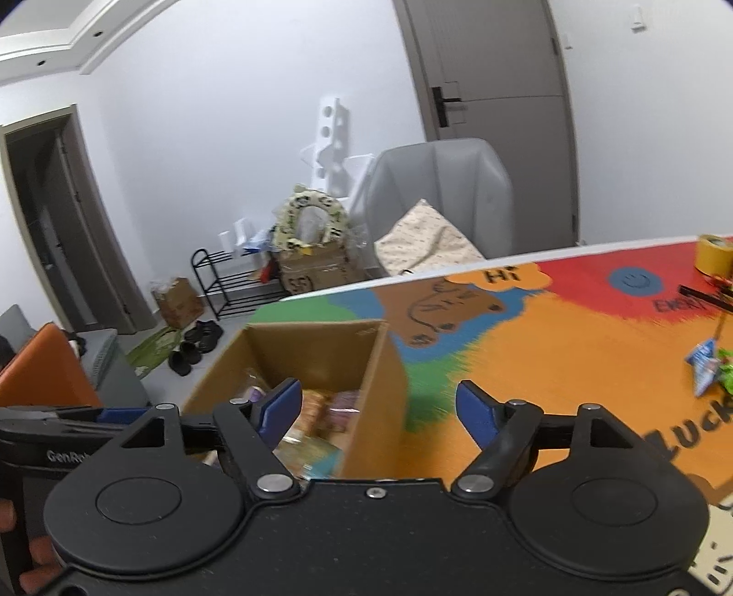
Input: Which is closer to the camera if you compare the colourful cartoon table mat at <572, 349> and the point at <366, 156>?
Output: colourful cartoon table mat at <572, 349>
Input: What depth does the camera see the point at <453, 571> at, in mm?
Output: 37
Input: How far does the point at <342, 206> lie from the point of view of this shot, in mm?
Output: 1667
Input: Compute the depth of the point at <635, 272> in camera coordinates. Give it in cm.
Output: 43.1
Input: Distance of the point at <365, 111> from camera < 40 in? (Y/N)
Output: N
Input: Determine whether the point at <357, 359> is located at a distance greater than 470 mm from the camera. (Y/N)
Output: N
